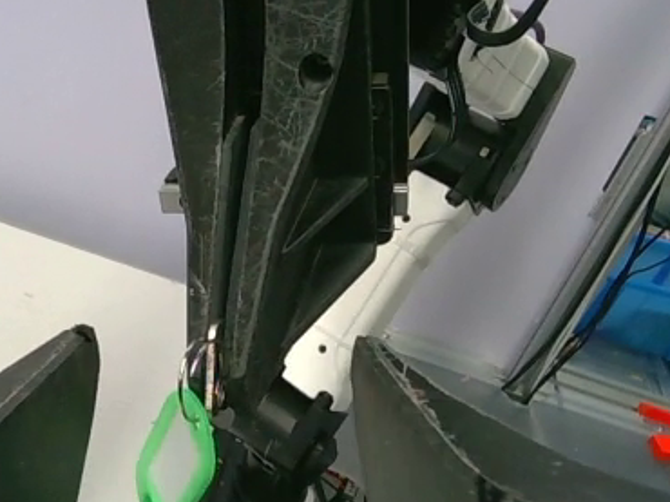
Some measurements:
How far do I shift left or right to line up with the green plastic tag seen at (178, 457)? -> 0.3 inches to the left.
